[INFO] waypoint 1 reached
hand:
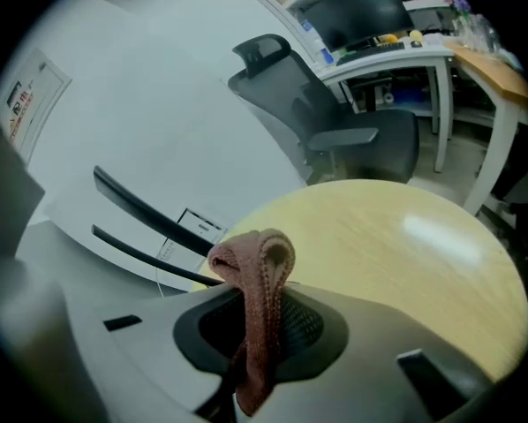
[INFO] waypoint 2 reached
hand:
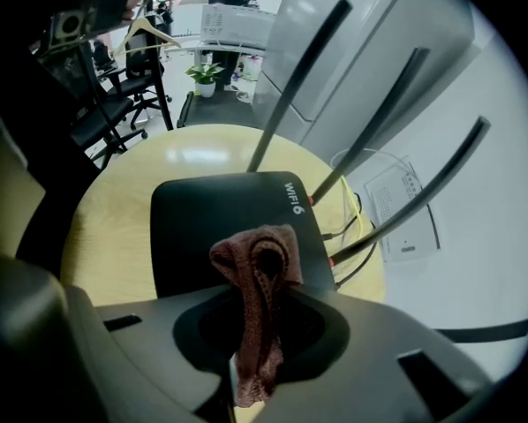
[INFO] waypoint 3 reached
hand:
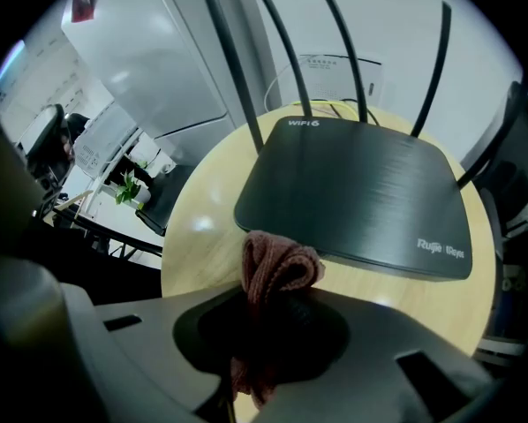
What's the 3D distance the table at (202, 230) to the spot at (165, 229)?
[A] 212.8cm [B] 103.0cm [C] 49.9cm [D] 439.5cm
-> [C]
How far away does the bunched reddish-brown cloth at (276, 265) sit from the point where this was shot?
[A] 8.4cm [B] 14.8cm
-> [A]
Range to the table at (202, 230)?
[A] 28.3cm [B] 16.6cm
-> [B]
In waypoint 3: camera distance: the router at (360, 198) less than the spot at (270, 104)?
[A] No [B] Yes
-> [B]
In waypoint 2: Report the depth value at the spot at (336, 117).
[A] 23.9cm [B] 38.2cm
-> [B]
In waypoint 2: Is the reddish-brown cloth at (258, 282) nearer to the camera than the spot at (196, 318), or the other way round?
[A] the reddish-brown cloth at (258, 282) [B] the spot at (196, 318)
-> [B]
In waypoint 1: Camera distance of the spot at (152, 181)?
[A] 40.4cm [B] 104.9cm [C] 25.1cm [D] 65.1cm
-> [A]
